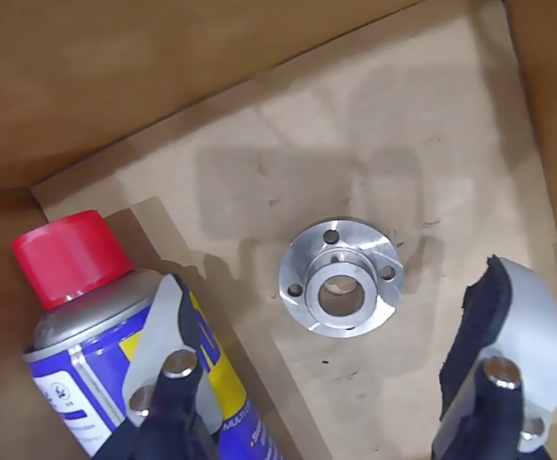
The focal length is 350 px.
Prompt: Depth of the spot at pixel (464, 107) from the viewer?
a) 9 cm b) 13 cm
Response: b) 13 cm

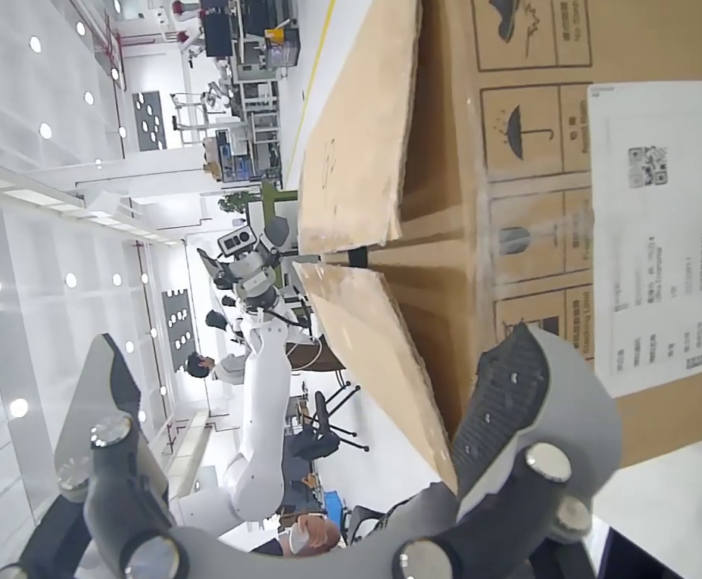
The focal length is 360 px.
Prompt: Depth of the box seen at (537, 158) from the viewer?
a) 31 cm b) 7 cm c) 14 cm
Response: c) 14 cm

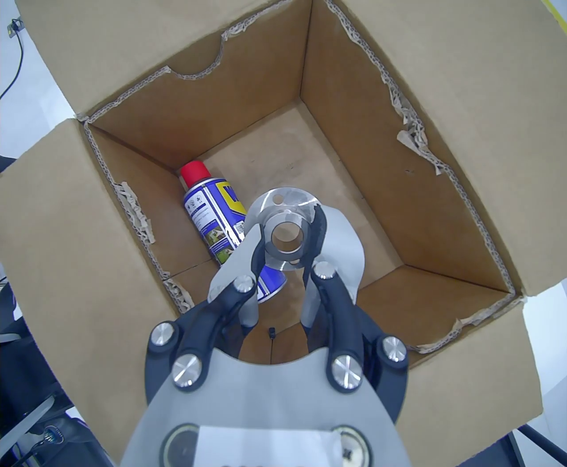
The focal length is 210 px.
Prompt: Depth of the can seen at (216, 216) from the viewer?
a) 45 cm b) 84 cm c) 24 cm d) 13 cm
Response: c) 24 cm

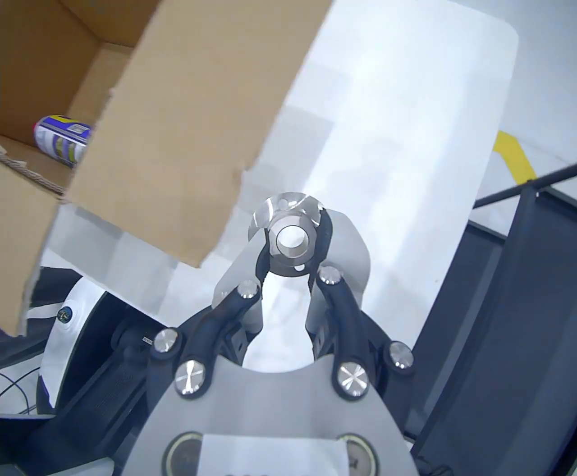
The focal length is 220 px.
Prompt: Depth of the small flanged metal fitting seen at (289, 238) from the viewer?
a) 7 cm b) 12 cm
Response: b) 12 cm

